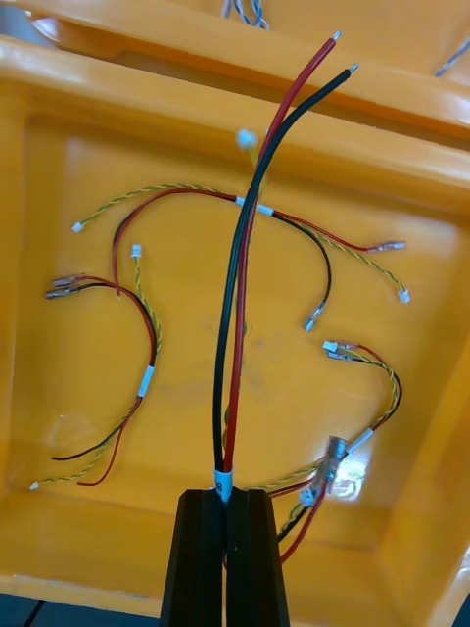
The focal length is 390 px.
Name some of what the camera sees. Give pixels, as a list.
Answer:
- cable (241, 294)

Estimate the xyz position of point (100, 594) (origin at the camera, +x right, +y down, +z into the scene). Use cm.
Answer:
(-8.0, 17.9, 24.3)

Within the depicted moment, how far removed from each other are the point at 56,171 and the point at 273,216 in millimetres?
132

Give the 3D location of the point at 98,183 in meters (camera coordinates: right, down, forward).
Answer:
(-0.077, -0.078, 0.230)

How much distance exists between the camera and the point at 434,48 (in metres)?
0.21

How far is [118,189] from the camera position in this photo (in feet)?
0.76

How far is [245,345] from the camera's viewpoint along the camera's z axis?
10.25 inches

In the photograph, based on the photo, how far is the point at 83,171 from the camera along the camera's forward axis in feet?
0.75

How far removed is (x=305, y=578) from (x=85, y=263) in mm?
274

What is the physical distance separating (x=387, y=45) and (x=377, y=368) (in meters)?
0.20

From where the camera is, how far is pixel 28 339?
0.26 m

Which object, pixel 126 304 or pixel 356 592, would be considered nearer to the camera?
pixel 126 304

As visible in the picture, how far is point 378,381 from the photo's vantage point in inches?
10.61

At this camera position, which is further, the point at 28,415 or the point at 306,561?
the point at 306,561

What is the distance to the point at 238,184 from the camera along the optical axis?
231 millimetres

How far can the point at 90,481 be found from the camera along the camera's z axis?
0.957 feet

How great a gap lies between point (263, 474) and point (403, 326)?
5.85 inches

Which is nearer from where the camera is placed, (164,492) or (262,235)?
(262,235)
